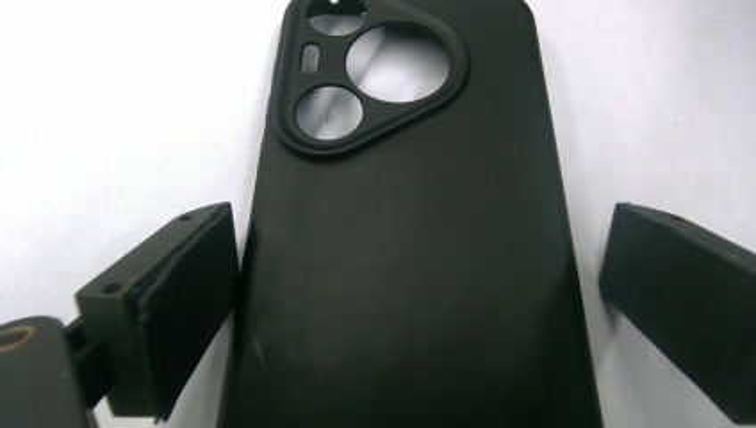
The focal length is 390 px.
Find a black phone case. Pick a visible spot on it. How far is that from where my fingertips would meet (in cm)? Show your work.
Where the fingertips would meet: at (412, 221), depth ~ 11.2 cm
Black phone case: at (410, 327), depth ~ 8.3 cm
Ahead = object depth - fingertip depth = 8.3 - 11.2 = -2.9 cm
Right of the fingertips ~ -0.3 cm
Down from the fingertips ~ 2.2 cm
Straight-line distance = sqrt(ahead**2 + right**2 + down**2) = sqrt((-2.9)**2 + (-0.3)**2 + 2.2**2) = 3.7 cm
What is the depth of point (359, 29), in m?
0.113
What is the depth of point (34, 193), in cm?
10.8
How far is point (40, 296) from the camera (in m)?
0.097
